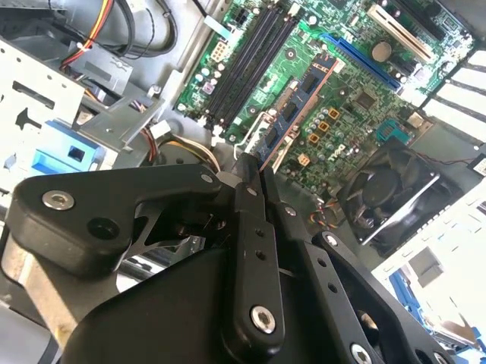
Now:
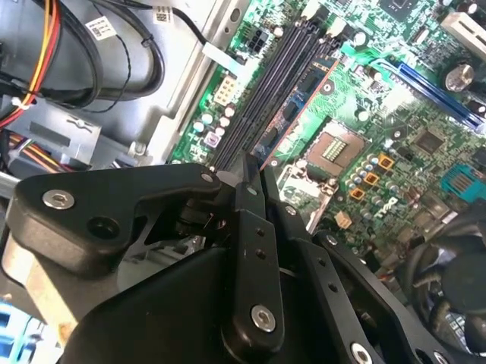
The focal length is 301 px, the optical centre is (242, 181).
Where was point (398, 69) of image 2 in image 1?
[338, 42]
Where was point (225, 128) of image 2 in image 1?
[217, 79]
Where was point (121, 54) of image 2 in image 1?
[148, 21]
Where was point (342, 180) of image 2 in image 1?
[302, 127]
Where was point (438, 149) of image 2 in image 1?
[372, 106]
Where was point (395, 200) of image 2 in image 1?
[343, 147]
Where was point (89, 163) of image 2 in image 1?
[122, 94]
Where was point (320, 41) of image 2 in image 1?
[285, 19]
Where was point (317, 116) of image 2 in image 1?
[284, 75]
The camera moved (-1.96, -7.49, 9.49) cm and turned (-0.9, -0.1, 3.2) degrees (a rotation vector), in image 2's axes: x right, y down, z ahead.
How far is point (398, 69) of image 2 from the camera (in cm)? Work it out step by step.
In image 1: (338, 42)
Lens distortion: small
With the camera's turn undone = (338, 42) rotated by (0.9, 0.1, -3.2) degrees = (331, 31)
Parallax in x = 331 − 398 = -67 px
Pixels from centre = 331 − 242 = 89 px
Depth = (focal length × move right − pixels from centre × move ahead) / parallax = (301 × (-1.96) − 89 × 9.49) / (-67) = (-589.96 − 844.61) / (-67) = -1434.57 / (-67) = 21.4 cm
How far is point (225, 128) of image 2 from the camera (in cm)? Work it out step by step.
In image 1: (217, 79)
Lens distortion: small
With the camera's turn undone = (217, 79) rotated by (0.9, 0.1, -3.2) degrees = (212, 75)
Parallax in y = 75 − 128 = -53 px
Pixels from centre = 75 − 181 = -106 px
Depth = (focal length × move down − pixels from centre × move ahead) / parallax = (301 × (-7.49) − (-106) × 9.49) / (-53) = (-2254.49 − (-1005.94)) / (-53) = -1248.55 / (-53) = 23.6 cm
